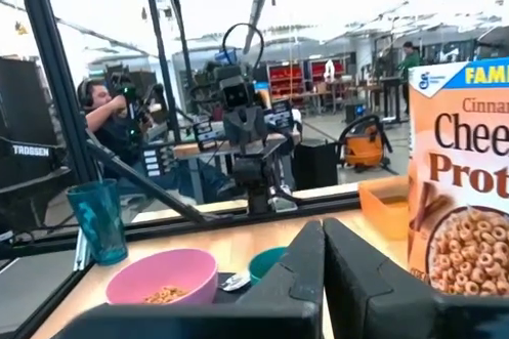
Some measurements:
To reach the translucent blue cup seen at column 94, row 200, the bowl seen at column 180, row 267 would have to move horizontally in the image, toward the left.
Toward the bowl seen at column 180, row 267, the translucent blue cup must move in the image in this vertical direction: down.
